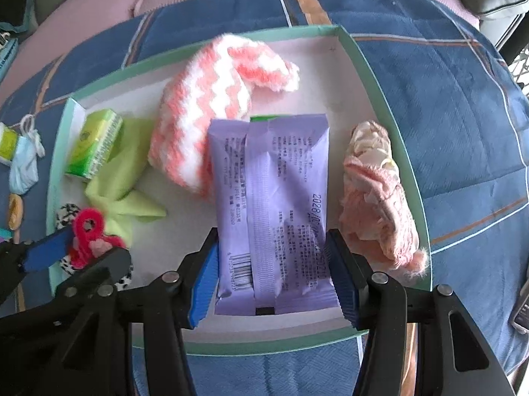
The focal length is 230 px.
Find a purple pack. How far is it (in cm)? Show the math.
Position in the image: (269, 167)
Opposite edges: (217, 218), (325, 212)
Size in pixels = √((325 - 217)² + (218 - 212)²) = 108 px
True size ≈ 5.1 cm
Distance = focal length · true size / size in pixels = 230 · 5.1 / 108 = 10.9 cm
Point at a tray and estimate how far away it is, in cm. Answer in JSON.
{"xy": [338, 84], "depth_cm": 18.0}
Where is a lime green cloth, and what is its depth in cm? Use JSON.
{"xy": [110, 193], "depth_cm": 13.0}
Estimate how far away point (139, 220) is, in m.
0.154
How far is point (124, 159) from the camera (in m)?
0.142
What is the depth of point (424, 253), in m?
0.105
